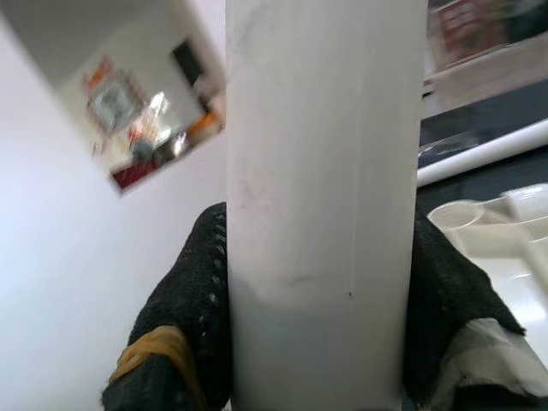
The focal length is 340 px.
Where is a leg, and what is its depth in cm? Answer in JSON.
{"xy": [326, 172], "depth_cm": 5.4}
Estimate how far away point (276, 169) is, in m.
0.056
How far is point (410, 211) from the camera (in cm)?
6.1
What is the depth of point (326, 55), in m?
0.053
